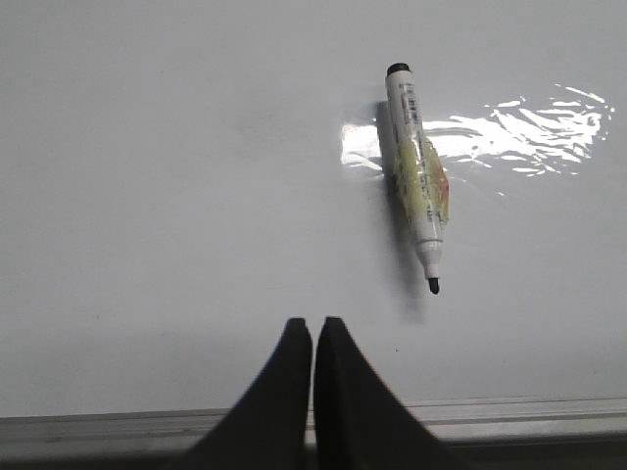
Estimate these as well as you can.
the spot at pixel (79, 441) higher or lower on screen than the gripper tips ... lower
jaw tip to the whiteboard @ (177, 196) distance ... 6.9 inches
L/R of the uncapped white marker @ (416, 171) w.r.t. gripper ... right
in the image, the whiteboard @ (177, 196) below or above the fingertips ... above
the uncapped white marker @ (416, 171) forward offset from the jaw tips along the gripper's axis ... 5.7 inches
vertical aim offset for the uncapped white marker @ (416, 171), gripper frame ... 0.2 inches up
